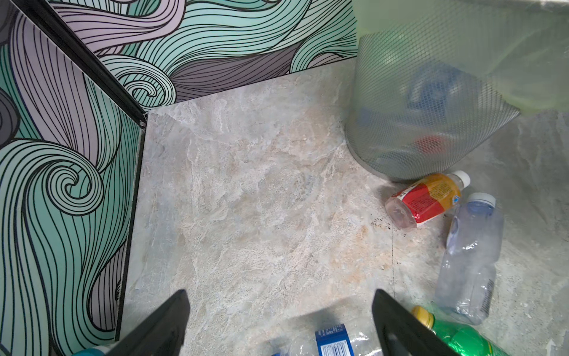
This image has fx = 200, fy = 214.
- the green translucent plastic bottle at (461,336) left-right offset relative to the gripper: Right 22.2 cm
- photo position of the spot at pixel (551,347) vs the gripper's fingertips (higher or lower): Lower
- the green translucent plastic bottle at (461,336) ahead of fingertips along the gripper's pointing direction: 7.5 cm
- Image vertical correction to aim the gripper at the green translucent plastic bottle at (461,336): Down
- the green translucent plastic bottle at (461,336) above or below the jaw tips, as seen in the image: Below
